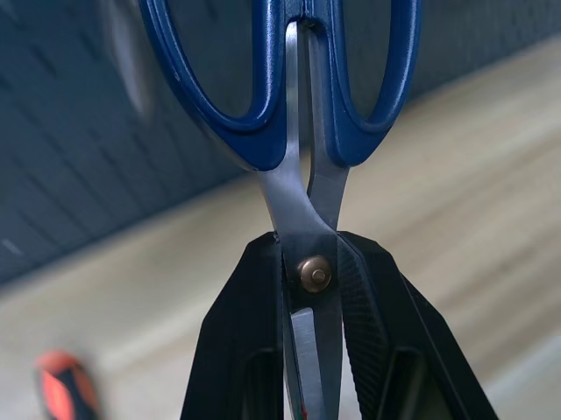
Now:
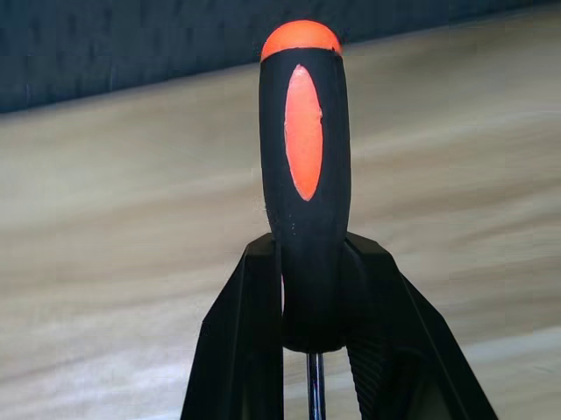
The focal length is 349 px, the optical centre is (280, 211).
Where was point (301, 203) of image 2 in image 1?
moved
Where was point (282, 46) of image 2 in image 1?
moved
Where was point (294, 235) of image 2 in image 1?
moved
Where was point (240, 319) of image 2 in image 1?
on the gripper
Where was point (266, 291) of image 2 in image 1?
on the gripper
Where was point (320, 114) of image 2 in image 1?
out of view
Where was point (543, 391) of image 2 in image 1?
out of view
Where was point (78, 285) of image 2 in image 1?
out of view
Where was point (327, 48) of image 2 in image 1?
moved
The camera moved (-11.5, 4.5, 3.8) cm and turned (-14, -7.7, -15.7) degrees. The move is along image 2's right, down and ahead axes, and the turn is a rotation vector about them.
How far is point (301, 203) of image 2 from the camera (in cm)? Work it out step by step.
In image 1: it moved, so can't triangulate
Depth ≈ 8.3 cm
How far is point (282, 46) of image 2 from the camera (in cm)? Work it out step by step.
In image 1: it moved, so can't triangulate
Depth ≈ 8.4 cm
